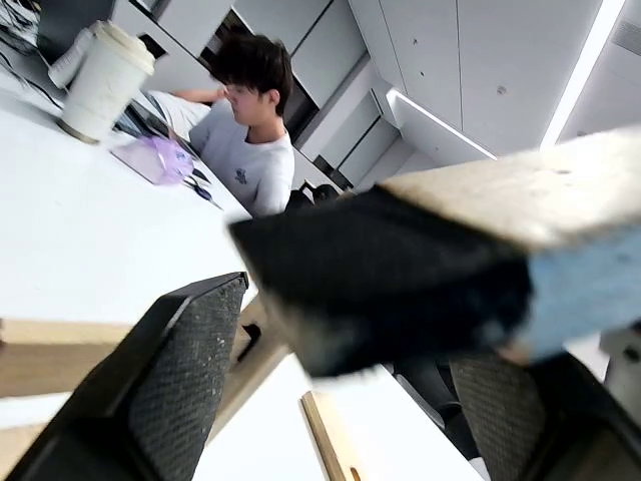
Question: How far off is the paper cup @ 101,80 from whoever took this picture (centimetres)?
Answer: 46.5 centimetres from the camera.

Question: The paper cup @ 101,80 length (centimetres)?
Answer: I'd put the paper cup @ 101,80 at 18.5 centimetres.

